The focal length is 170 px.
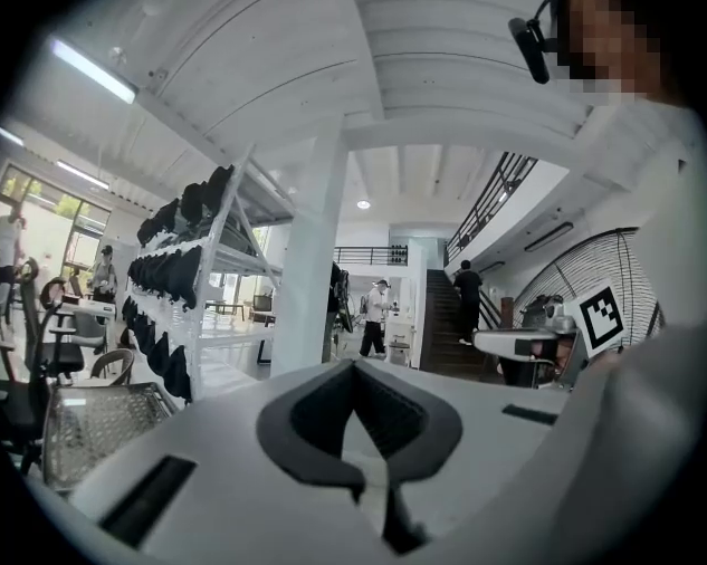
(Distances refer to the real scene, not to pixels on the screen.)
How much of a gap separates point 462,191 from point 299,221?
7.35 meters

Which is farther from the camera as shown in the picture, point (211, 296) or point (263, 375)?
point (211, 296)

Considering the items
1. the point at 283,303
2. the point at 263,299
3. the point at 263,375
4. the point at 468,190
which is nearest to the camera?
the point at 283,303

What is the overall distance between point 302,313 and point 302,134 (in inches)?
61.56

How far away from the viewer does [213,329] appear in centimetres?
71.9

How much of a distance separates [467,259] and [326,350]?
4.33 metres

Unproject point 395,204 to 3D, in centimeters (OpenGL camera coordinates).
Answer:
(179.9, 328.2, -659.5)

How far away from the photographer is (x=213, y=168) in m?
1.41

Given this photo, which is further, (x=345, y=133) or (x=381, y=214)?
(x=381, y=214)

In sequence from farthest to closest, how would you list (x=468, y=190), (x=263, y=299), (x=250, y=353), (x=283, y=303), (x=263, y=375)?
1. (x=468, y=190)
2. (x=263, y=299)
3. (x=250, y=353)
4. (x=263, y=375)
5. (x=283, y=303)

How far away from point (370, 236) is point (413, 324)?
4.96 metres

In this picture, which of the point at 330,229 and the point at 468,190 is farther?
the point at 468,190

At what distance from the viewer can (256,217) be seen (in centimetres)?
117.6

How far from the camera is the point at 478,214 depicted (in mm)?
3592

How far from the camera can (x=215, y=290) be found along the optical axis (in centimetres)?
244.1

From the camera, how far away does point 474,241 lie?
141.15 inches

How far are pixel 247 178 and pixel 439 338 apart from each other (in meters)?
3.60

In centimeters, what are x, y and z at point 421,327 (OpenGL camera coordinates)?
(108.1, -72.3, -252.4)

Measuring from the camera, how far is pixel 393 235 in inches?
269.43

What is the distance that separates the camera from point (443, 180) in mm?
5230

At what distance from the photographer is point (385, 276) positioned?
6538 mm

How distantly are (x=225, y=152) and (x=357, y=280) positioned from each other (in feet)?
19.84

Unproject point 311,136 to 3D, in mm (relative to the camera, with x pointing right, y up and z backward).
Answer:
(-368, 1266, -1153)
